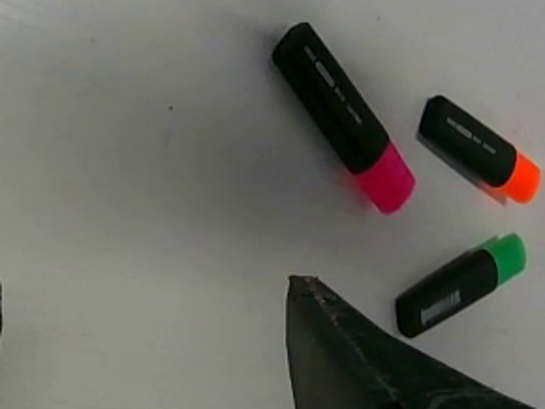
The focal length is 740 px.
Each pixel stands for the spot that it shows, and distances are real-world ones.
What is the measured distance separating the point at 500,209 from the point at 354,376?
397 millimetres

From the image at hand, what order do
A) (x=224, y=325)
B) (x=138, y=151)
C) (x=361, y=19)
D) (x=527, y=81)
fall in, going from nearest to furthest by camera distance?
(x=138, y=151), (x=224, y=325), (x=361, y=19), (x=527, y=81)

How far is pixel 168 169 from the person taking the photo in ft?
0.949

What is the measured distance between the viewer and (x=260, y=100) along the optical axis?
0.320 meters

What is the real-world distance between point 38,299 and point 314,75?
0.152 m

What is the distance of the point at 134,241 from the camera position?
0.282 m

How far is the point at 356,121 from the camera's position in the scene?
0.343 m

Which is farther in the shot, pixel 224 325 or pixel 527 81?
pixel 527 81

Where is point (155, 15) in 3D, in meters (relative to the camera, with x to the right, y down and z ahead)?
(-0.045, -0.072, 0.277)

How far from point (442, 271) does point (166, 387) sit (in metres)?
0.190

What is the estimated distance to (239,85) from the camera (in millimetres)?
311

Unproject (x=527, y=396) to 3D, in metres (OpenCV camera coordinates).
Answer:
(0.171, 0.131, 0.527)

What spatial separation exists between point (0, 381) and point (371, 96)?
222 mm

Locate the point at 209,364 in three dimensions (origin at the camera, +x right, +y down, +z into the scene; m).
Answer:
(-0.027, 0.069, 0.317)

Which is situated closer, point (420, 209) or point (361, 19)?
point (361, 19)

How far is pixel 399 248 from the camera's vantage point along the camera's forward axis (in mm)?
403

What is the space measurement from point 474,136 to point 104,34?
230 millimetres

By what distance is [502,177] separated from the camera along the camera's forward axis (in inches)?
17.35

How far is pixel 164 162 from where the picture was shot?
0.945 ft

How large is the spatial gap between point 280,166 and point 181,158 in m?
0.057

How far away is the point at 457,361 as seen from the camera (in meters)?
0.458

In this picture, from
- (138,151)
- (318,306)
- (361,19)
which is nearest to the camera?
(318,306)
